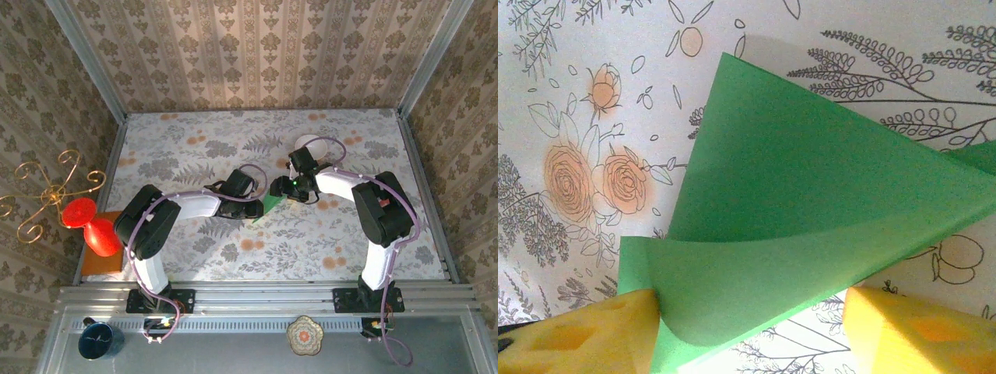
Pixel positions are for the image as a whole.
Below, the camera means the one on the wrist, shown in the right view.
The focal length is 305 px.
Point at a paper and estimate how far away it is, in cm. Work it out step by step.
Location: (809, 195)
Edge pixels: (720, 59), (836, 292)
Size in pixels = √((836 − 720)² + (292 − 59)²) = 260 px
Actual size ≈ 7.7 cm
Distance = focal length × actual size / size in pixels = 305 × 7.7 / 260 = 9.0 cm
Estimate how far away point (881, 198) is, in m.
0.076
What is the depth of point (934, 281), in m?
0.080
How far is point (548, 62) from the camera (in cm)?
13.7
